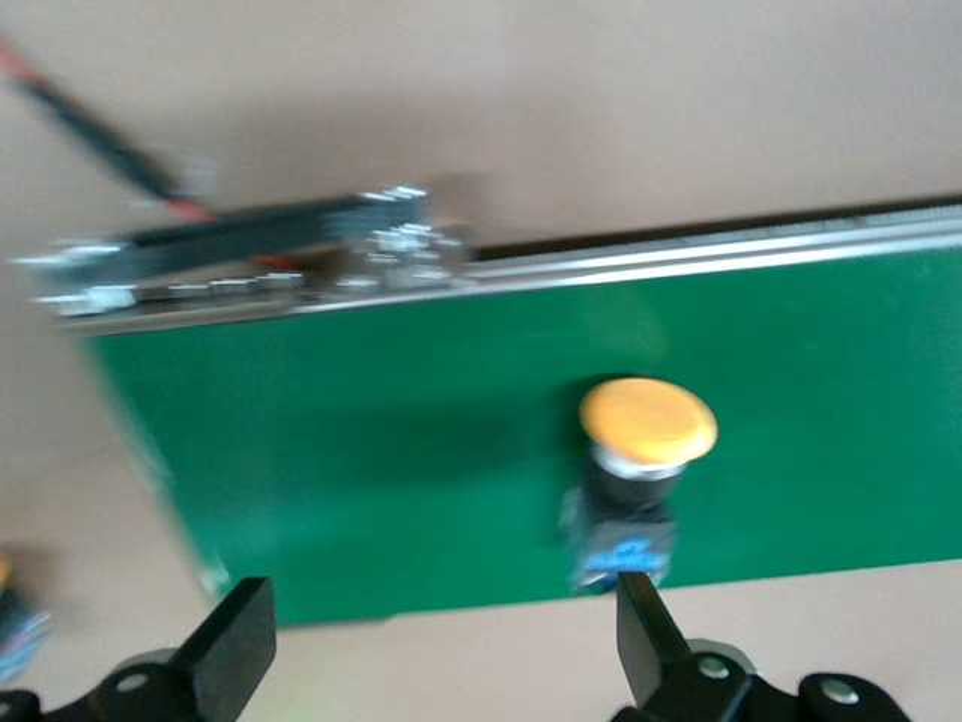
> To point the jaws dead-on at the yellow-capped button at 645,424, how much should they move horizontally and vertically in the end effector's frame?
6.4 centimeters to the right, 4.0 centimeters up
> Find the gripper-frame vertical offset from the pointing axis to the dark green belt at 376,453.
2.6 centimeters up
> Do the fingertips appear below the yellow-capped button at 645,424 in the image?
yes
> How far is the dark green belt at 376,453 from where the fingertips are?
6.6 centimeters
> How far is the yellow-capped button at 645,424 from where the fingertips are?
8.3 centimeters
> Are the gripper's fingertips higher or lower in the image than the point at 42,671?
higher
